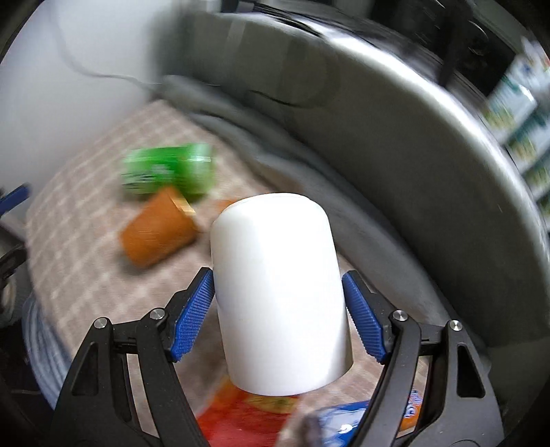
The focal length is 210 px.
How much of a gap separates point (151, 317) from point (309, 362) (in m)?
0.070

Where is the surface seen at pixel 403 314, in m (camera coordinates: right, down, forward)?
(0.054, 0.042, 0.072)

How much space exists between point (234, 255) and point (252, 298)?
0.071 feet

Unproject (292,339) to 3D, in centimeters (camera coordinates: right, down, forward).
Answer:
(0.7, 5.1, 7.8)

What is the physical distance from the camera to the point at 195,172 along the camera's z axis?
0.745 feet

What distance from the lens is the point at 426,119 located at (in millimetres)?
136

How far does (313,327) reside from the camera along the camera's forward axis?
80mm

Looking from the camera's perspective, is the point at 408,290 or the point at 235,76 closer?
the point at 408,290

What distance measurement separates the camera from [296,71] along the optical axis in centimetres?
20.3

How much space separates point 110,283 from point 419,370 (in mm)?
437

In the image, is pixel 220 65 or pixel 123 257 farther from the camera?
pixel 220 65

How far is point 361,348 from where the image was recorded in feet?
0.680

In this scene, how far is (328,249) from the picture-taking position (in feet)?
0.331

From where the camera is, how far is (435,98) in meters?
0.125

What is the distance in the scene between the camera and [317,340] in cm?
7.9

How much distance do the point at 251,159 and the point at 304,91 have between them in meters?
0.120

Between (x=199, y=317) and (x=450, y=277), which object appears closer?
(x=199, y=317)

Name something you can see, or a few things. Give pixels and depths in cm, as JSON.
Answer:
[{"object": "white cup", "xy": [278, 292], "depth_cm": 8.5}]
